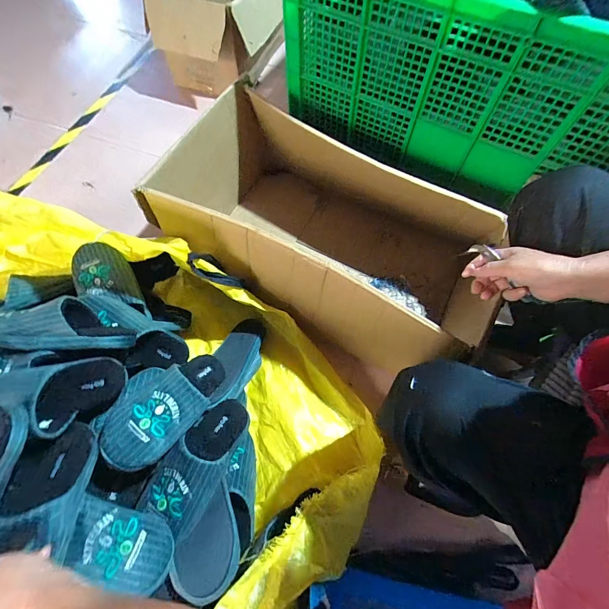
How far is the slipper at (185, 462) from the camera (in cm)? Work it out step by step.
Edge pixels: (236, 400), (163, 518)
Actual size across the line of sight ≈ 24.3 cm
Size in pixels = sqrt((236 - 163)^2 + (518 - 400)^2) = 139 px
Focal length ≈ 330 px
Depth = focal length * actual size / size in pixels = 330 * 24.3 / 139 = 57.7 cm
